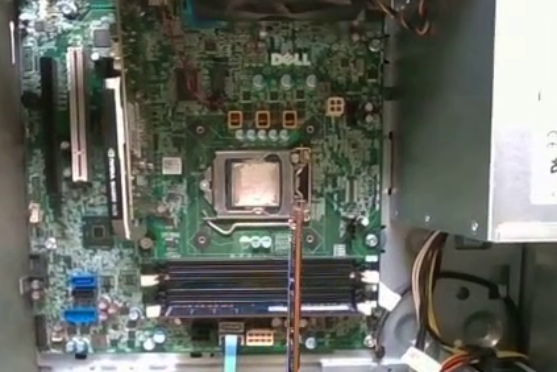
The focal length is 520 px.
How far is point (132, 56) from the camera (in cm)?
29.9
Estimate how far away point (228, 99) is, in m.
0.354
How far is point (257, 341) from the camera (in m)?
0.365
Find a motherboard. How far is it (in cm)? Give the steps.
Location: (182, 129)
Edge pixels: (27, 166), (383, 159)
Size in pixels = √((383 − 27)² + (166 − 159)²) = 356 px
Physical size ≈ 24.7 cm
Distance = focal length × physical size / size in pixels = 520 × 24.7 / 356 = 36.1 cm
